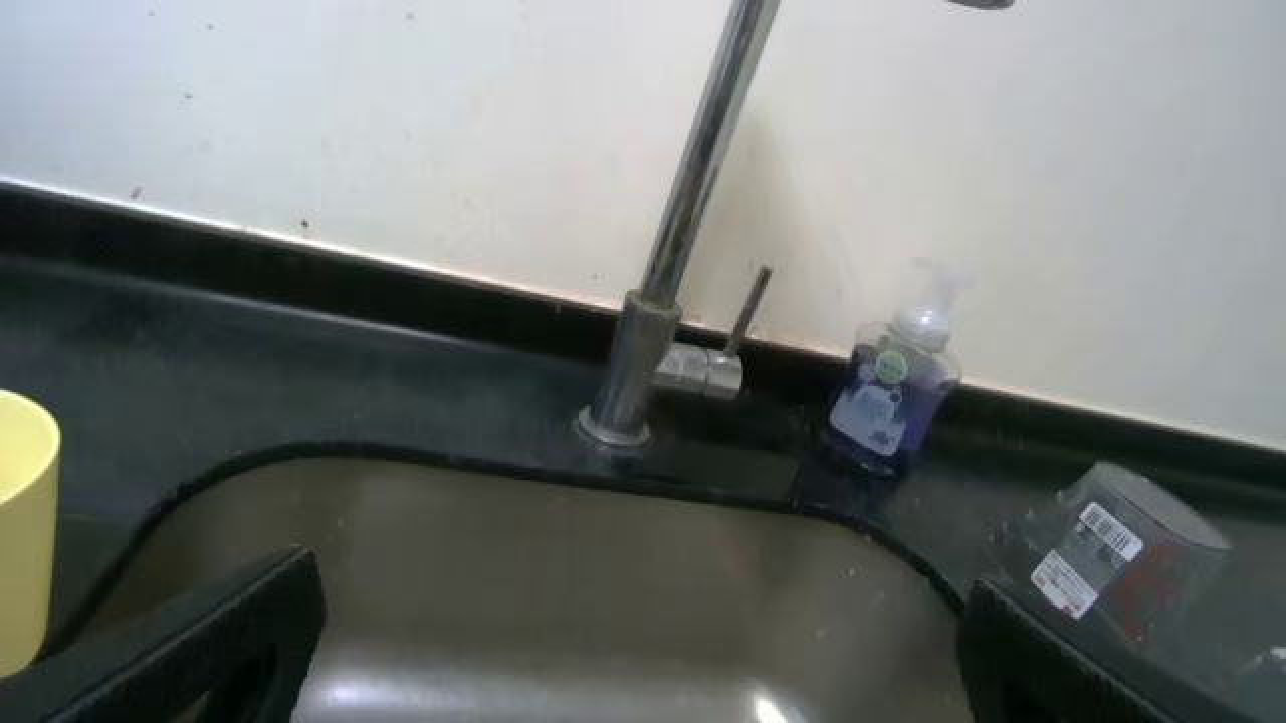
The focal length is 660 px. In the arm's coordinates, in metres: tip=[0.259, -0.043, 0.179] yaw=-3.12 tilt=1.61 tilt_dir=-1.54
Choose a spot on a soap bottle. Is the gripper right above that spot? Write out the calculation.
Soap bottle: at (897, 392)
Where the gripper would land: below the image
Gap right in the image ≈ 0.212 m
Gap up in the image ≈ 0.346 m
Image right, in the arm's axes = (cos(yaw), sin(yaw)) = (cos(-3.12), sin(-3.12)) = (-1.000, -0.022)
Image up, in the arm's axes = (-sin(yaw), cos(yaw)) = (0.022, -1.000)
Move = gap right × image right + gap up × image up = 0.212 × (-1.000, -0.022) + 0.346 × (0.022, -1.000) = (-0.204, -0.351) m
Goal = tip + move = (0.259, -0.043) + (-0.204, -0.351) = (0.055, -0.394) m
Distance to move = √((-0.204)² + (-0.351)²) = 0.406 m
Lined up (within 0.02 m)? 0.406 ≥ 0.02, so no
